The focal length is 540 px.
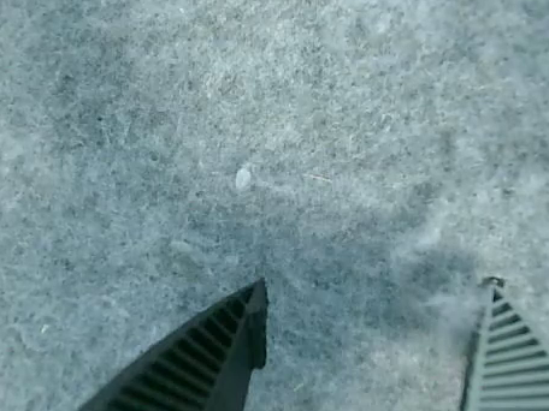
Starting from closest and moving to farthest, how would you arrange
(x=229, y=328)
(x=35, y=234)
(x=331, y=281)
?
(x=229, y=328) < (x=331, y=281) < (x=35, y=234)

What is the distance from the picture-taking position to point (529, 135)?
5.21 inches

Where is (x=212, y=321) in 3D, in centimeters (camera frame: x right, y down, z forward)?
(-1.3, 2.4, 11.4)

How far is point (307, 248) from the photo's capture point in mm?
142

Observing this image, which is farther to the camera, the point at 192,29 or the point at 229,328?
the point at 192,29

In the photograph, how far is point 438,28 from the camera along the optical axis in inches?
5.57

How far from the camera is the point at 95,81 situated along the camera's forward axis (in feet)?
0.536

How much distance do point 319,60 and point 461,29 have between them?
1.46 inches

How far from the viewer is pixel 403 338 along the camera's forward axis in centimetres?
13.3

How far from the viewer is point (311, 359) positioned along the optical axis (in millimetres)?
138

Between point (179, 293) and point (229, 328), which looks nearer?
point (229, 328)

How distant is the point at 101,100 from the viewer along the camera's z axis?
162 millimetres

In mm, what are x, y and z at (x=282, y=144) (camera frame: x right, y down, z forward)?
(2, -16, 147)

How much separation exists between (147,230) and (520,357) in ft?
0.333

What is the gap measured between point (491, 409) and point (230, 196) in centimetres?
8.9

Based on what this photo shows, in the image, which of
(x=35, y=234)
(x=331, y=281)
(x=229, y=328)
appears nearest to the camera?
(x=229, y=328)

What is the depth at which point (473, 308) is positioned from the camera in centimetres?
13.0

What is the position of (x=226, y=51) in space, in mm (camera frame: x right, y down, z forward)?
(-13, -44, 155)

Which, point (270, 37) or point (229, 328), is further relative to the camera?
point (270, 37)

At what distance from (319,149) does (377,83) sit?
23mm

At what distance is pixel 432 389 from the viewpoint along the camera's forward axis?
13.0 centimetres

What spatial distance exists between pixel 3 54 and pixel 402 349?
14.8 cm

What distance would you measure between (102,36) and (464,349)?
134 millimetres
